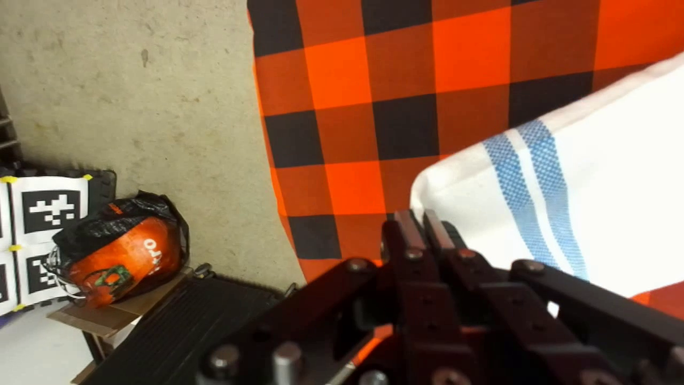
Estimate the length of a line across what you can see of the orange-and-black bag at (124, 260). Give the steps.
Physical span ≈ 31.2 cm
Endpoints: (96, 212), (143, 293)
Span in the image = √((143 − 96)² + (293 − 212)²) = 94 px
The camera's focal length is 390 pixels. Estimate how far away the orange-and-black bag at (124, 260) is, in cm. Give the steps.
Distance = focal length × physical span / span in the image = 390 × 31.2 / 94 = 129.4 cm
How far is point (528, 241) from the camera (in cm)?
19.5
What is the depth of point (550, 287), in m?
0.112
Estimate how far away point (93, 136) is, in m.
1.390
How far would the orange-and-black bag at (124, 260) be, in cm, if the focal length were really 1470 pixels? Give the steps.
Distance = focal length × physical span / span in the image = 1470 × 31.2 / 94 = 487.9 cm
